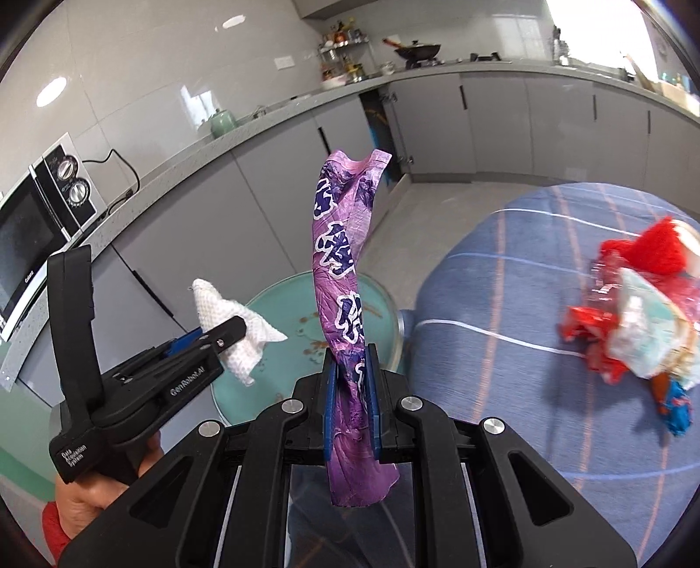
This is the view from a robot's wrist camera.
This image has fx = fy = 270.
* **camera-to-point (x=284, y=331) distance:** 379 millimetres
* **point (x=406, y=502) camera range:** 114 millimetres
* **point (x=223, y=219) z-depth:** 641 millimetres
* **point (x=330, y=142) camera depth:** 946 millimetres
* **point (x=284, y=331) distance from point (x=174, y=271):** 368 millimetres
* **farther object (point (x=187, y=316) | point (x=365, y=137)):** point (x=365, y=137)
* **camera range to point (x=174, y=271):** 543 millimetres
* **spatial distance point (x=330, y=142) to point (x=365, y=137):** 296 millimetres
